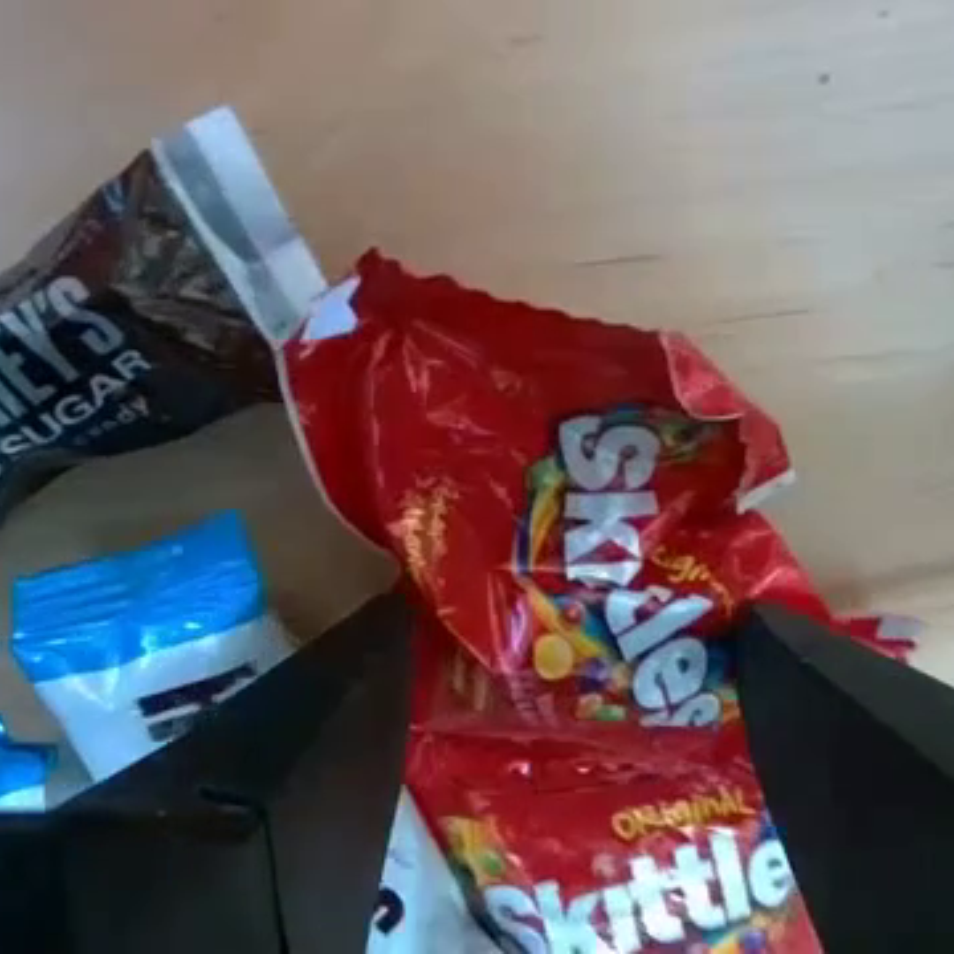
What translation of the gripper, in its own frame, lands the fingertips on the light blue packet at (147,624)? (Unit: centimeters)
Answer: The move is 5.1 cm to the left, 0.6 cm up and 0.9 cm back.
